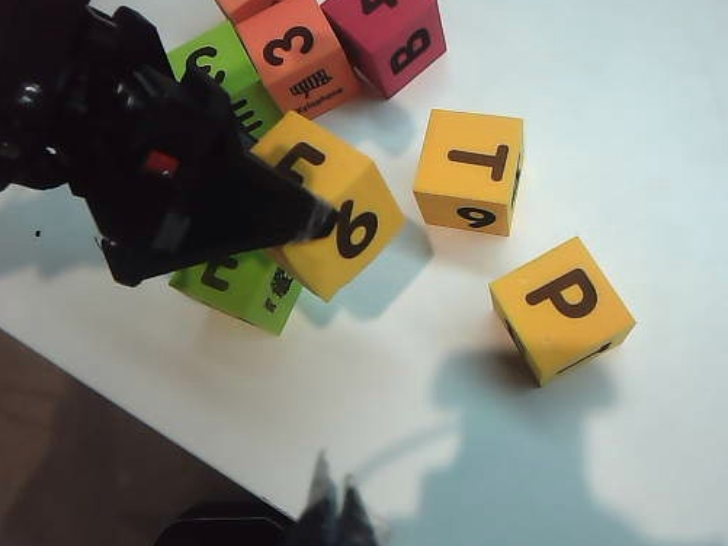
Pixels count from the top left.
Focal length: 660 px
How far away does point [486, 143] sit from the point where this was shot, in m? 0.343 m
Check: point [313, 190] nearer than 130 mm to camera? No
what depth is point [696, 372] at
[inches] 13.2 in
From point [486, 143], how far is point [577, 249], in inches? 2.9 in
